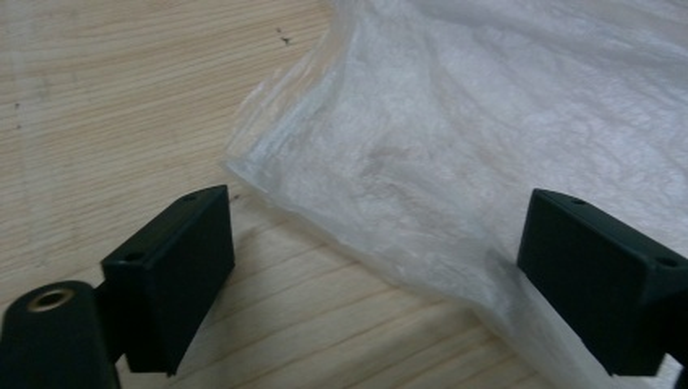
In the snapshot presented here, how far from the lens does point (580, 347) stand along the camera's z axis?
9.0 cm

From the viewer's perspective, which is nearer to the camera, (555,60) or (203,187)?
(203,187)

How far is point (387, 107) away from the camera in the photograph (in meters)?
0.125

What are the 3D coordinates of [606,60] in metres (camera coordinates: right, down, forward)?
(0.102, -0.052, 0.136)

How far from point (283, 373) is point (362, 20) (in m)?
0.133

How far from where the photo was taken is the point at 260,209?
0.353 ft

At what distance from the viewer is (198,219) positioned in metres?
0.074

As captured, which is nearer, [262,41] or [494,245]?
[494,245]

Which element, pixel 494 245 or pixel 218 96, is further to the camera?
pixel 218 96

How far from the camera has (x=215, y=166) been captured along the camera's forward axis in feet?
0.376

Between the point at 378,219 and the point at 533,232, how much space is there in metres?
0.041

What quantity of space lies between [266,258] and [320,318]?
23 mm

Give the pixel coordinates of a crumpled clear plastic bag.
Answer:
[453,138]

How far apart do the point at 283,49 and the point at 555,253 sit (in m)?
0.117

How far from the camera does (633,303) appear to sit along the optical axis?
61 millimetres

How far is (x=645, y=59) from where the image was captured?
5.39 inches

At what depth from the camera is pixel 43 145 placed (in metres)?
0.118

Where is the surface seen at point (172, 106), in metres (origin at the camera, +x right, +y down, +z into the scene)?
(-0.061, -0.032, 0.126)
